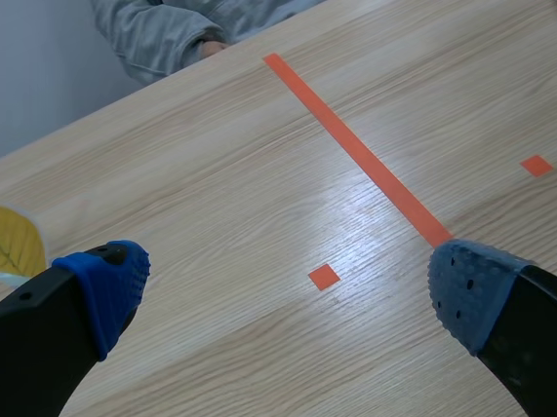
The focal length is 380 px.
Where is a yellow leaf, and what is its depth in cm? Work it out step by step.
Position in the image: (3, 243)
Opposite edges: (0, 271), (11, 209)
Size in the image = √((11 - 0)² + (271 - 209)²) = 63 px
True size ≈ 5.8 cm
Distance from the camera = focal length × true size / size in the image = 380 × 5.8 / 63 = 35.0 cm
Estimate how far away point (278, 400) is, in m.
0.285
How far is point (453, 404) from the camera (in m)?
0.258
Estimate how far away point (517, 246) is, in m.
0.306
